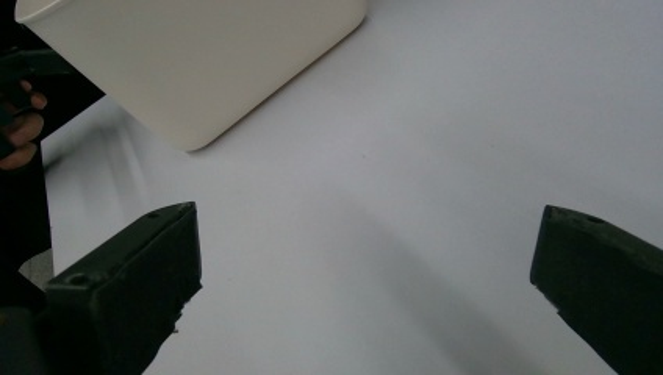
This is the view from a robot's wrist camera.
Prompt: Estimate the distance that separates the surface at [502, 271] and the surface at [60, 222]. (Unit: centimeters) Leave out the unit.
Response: 40.8

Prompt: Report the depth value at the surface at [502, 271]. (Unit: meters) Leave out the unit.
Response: 0.166

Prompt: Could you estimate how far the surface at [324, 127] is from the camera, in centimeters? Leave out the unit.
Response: 27.6

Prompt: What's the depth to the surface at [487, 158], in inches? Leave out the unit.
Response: 8.1

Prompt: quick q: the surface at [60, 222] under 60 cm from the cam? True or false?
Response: True

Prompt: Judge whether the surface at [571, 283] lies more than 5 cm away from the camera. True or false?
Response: True

